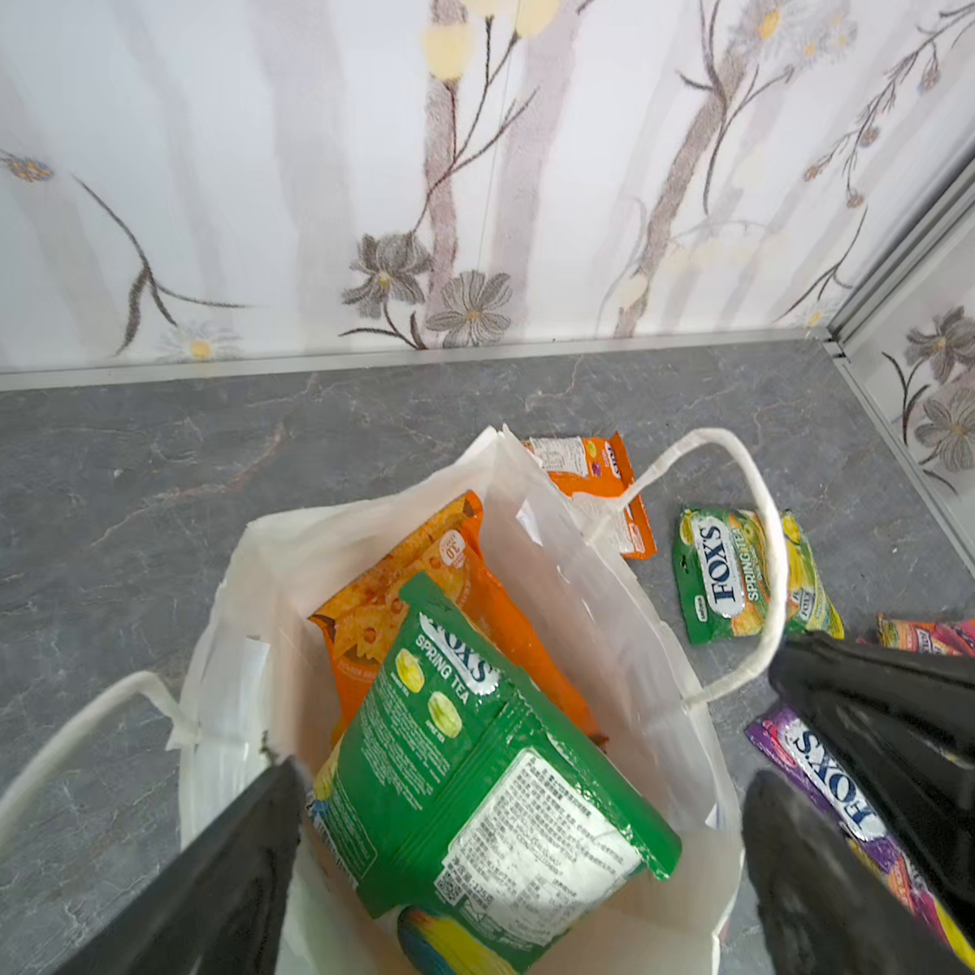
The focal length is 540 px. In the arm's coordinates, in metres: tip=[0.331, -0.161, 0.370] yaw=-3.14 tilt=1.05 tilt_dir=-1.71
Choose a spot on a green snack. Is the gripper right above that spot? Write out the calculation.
Green snack: at (474, 814)
Going straight down, the gripper lands at: (424, 833)
Offset right in the image ≈ 0.017 m
Offset up in the image ≈ 0.006 m
Image right, in the arm's axes = (cos(yaw), sin(yaw)) = (cos(-3.14), sin(-3.14)) = (-1.000, -0.002)
Image up, in the arm's axes = (-sin(yaw), cos(yaw)) = (0.002, -1.000)
Move = offset right · image right + offset up · image up = 0.017 · (-1.000, -0.002) + 0.006 · (0.002, -1.000) = (-0.017, -0.006) m
New position = tip + move = (0.331, -0.161) + (-0.017, -0.006) = (0.314, -0.167) m
Length of the move = √((-0.017)² + (-0.006)²) = 0.018 m
Lined up (within 0.02 m)? 0.018 < 0.02, so yes
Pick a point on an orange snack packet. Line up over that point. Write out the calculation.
Orange snack packet: at (361, 617)
Going straight down, the gripper lands at: (424, 833)
Offset right in the image ≈ -0.041 m
Offset up in the image ≈ 0.101 m
Image right, in the arm's axes = (cos(yaw), sin(yaw)) = (cos(-3.14), sin(-3.14)) = (-1.000, -0.002)
Image up, in the arm's axes = (-sin(yaw), cos(yaw)) = (0.002, -1.000)
Move = offset right · image right + offset up · image up = -0.041 · (-1.000, -0.002) + 0.101 · (0.002, -1.000) = (0.041, -0.101) m
New position = tip + move = (0.331, -0.161) + (0.041, -0.101) = (0.372, -0.262) m
Length of the move = √(0.041² + (-0.101)²) = 0.109 m
Already lined up (within 0.02 m)? 0.109 ≥ 0.02, so no
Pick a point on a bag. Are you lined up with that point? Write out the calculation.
Bag: at (257, 699)
Going straight down, the gripper lands at: (424, 833)
Offset right in the image ≈ -0.067 m
Offset up in the image ≈ 0.036 m
Image right, in the arm's axes = (cos(yaw), sin(yaw)) = (cos(-3.14), sin(-3.14)) = (-1.000, -0.002)
Image up, in the arm's axes = (-sin(yaw), cos(yaw)) = (0.002, -1.000)
Move = offset right · image right + offset up · image up = -0.067 · (-1.000, -0.002) + 0.036 · (0.002, -1.000) = (0.067, -0.036) m
New position = tip + move = (0.331, -0.161) + (0.067, -0.036) = (0.398, -0.197) m
Length of the move = √(0.067² + (-0.036)²) = 0.076 m
Lined up (within 0.02 m)? 0.076 ≥ 0.02, so no
